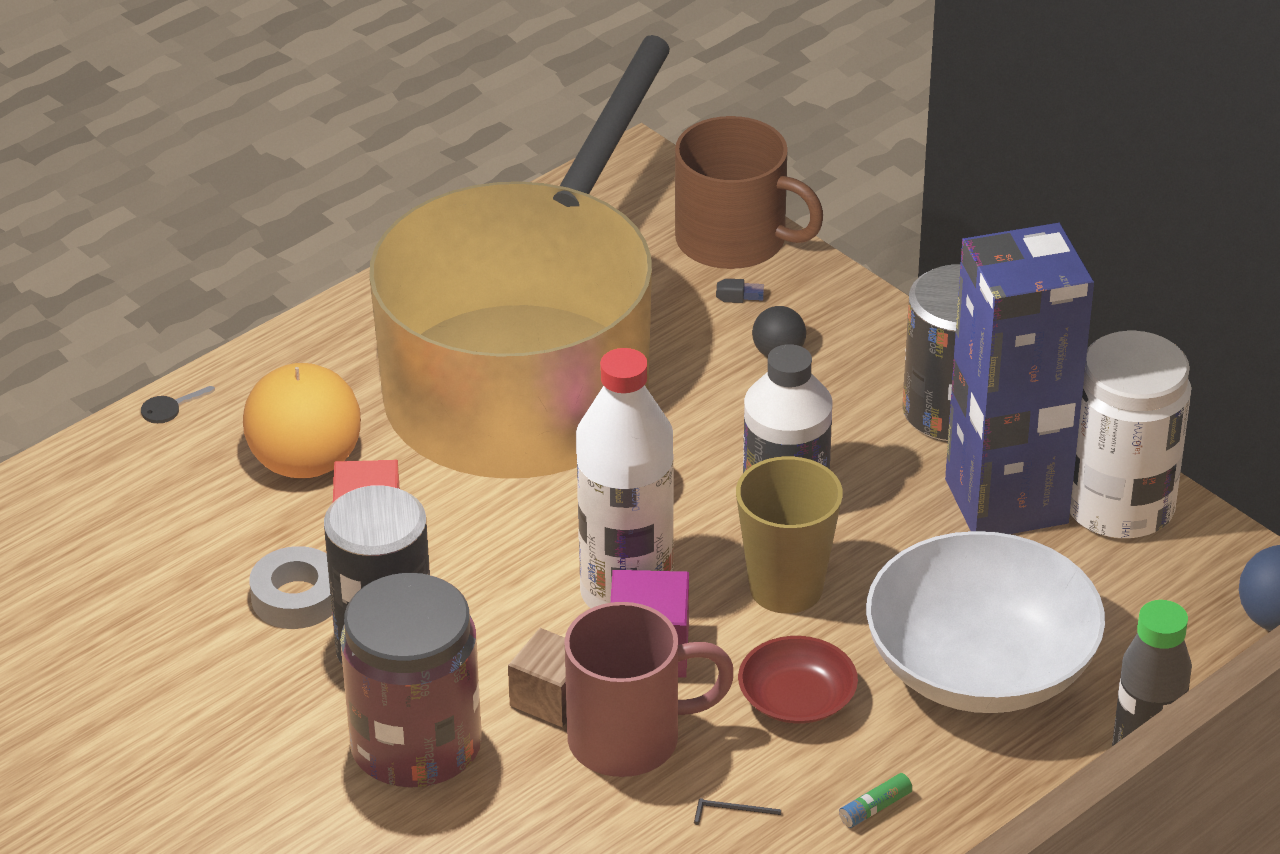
| measured depth of the mug at column 736, row 193 | 2.49 metres |
| camera-to-plug at column 738, row 291 distance | 2.50 metres |
| farther object (the spot at pixel column 1224, row 429 | the spot at pixel column 427, row 429) | the spot at pixel column 1224, row 429 |
| greater camera distance (the spot at pixel column 527, row 200, the hex key at column 731, row 806) | the spot at pixel column 527, row 200 |
| camera-to-cup at column 788, row 530 distance | 2.19 metres |
| sensor-to-spot at pixel column 1273, row 823 distance | 1.77 metres |
| the spot at pixel column 1183, row 782 depth (from camera) | 1.66 metres |
| the spot at pixel column 1275, row 95 distance to camera | 2.63 metres |
